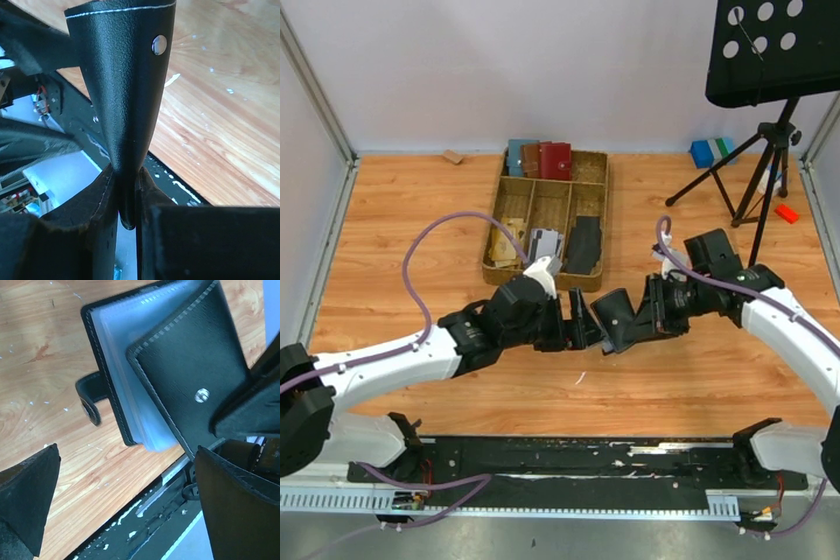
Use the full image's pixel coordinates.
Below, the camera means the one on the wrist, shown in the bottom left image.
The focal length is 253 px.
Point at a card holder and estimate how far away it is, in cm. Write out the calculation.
Pixel: (181, 367)
Edges: (107, 392), (241, 349)
Apparent span = sqrt((241 - 107)^2 + (392 - 349)^2) = 141 px
Actual span: about 8.0 cm
Depth = focal length * actual span / apparent span = 253 * 8.0 / 141 = 14.4 cm
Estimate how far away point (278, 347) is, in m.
0.16
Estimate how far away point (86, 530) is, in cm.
28.3
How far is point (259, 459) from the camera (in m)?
0.39
